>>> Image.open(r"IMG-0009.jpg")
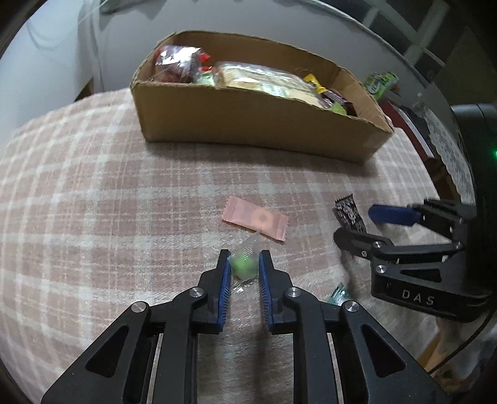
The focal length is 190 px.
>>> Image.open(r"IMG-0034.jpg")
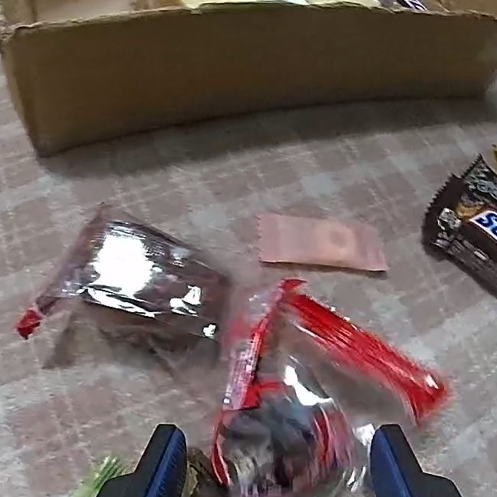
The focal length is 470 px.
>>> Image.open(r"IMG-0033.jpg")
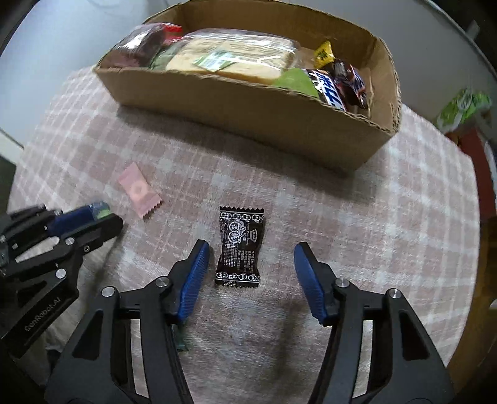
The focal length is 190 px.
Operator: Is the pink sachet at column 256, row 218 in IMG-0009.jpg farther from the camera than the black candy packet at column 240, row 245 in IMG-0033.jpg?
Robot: Yes.
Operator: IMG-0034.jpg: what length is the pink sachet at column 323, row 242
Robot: Approx. 1.9 in.
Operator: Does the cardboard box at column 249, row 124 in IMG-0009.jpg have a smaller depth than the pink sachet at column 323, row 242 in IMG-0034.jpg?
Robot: Yes.
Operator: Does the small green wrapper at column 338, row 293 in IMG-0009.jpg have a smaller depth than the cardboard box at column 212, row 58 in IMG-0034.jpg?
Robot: Yes.
